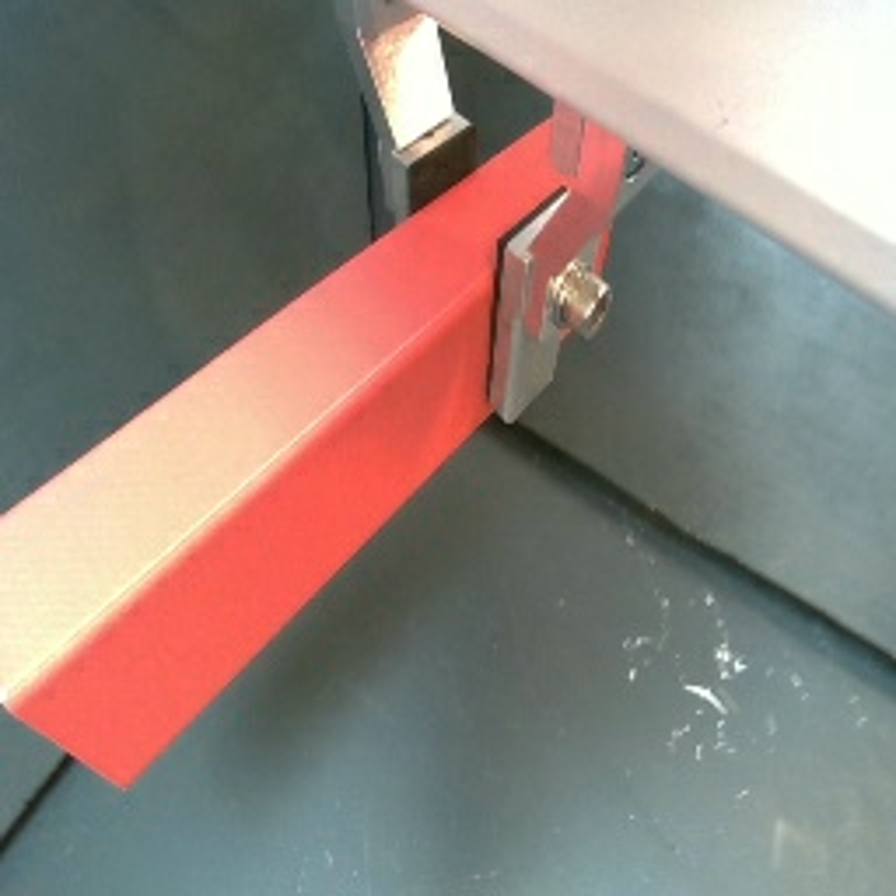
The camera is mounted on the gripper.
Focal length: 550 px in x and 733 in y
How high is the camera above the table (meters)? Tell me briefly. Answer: The camera is at 0.196 meters.
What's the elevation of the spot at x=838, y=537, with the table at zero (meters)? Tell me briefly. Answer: It's 0.025 meters up.
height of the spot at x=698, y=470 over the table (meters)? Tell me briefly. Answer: It's 0.023 meters up.
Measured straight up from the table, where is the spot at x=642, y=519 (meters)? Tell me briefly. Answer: It's 0.000 meters up.
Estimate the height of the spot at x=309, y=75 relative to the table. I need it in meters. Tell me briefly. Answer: Its height is 0.077 meters.
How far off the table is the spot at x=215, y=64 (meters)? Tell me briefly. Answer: It's 0.093 meters up.
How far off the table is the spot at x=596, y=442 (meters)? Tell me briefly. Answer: Its height is 0.016 meters.
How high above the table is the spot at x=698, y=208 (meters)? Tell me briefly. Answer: It's 0.070 meters up.
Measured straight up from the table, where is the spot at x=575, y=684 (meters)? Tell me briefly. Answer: It's 0.000 meters up.
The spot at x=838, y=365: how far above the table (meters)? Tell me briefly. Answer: It's 0.054 meters up.
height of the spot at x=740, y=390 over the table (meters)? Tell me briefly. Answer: It's 0.041 meters up.
